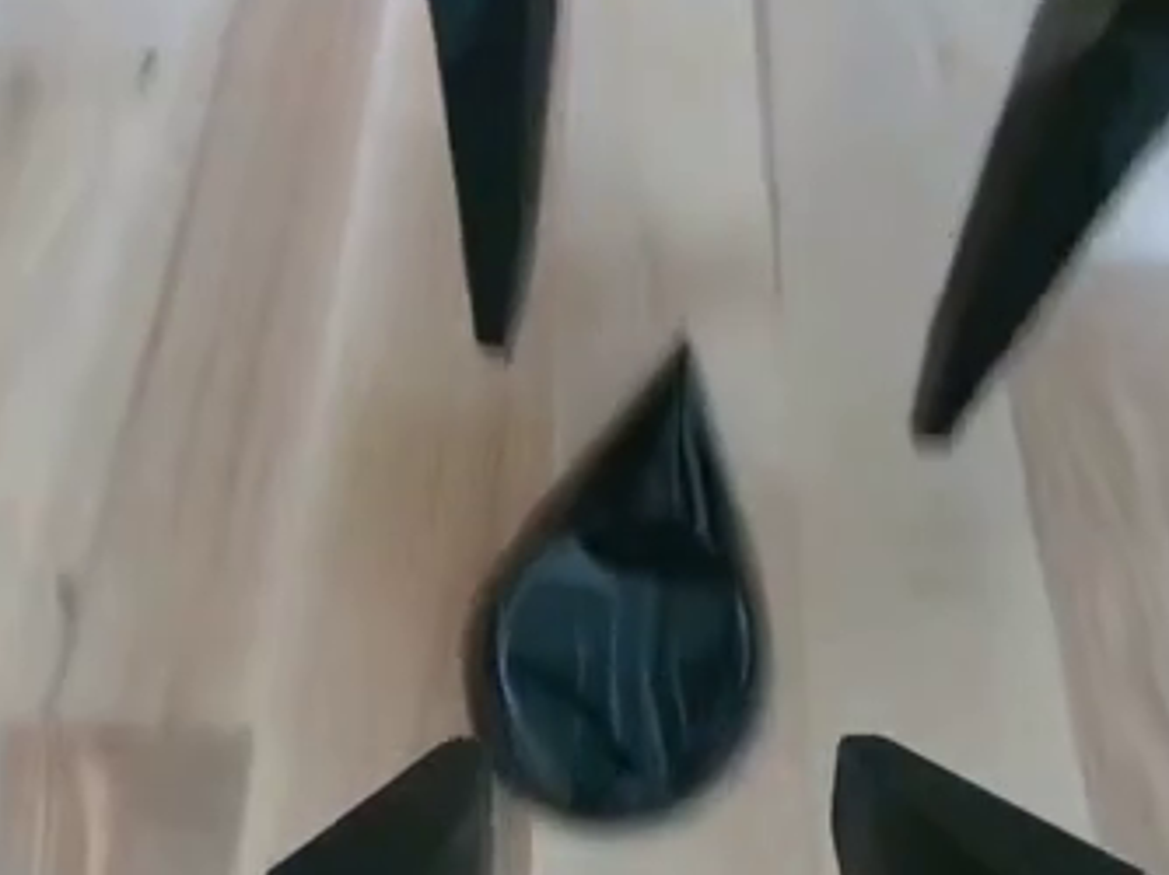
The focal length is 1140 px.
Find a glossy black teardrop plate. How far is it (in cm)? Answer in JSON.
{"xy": [617, 659], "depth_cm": 18.1}
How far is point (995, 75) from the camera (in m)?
0.27
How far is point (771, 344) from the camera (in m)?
0.22
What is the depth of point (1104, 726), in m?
0.18
